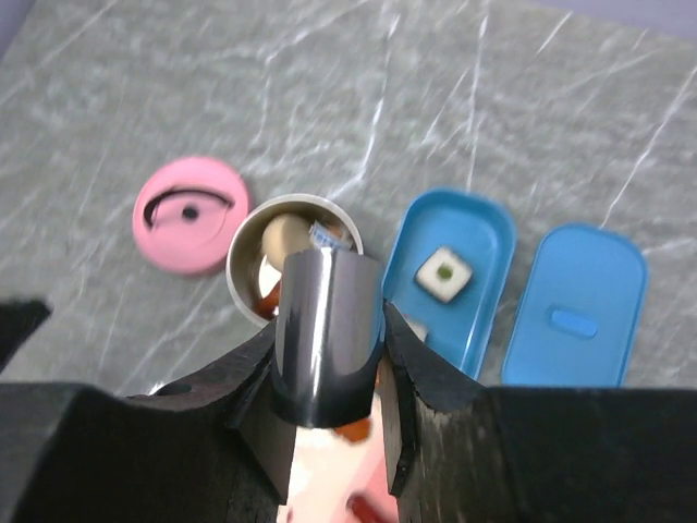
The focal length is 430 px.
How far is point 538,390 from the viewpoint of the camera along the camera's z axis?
0.112 ft

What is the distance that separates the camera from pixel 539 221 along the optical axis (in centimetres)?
42.2

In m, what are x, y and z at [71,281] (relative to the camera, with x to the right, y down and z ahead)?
(-0.300, 0.024, 0.447)

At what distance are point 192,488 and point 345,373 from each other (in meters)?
0.046

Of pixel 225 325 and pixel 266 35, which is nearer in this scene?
pixel 225 325

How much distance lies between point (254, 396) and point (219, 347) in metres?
0.369

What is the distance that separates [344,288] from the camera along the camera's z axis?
10.0 cm

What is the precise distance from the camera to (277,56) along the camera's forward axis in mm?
487

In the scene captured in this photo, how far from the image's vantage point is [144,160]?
18.55 inches

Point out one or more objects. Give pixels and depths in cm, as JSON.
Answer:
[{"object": "blue box", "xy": [479, 229], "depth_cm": 41.9}, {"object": "blue lid", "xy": [574, 305], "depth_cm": 39.5}]

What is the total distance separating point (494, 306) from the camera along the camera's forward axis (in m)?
0.364

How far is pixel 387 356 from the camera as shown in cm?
10.1

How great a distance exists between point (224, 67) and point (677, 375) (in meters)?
0.559

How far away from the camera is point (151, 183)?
0.442 metres

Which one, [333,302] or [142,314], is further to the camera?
[142,314]

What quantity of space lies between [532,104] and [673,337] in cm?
26.5

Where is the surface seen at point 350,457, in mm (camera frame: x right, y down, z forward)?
(-6, 176, 381)

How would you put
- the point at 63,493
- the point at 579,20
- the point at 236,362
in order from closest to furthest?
1. the point at 63,493
2. the point at 236,362
3. the point at 579,20
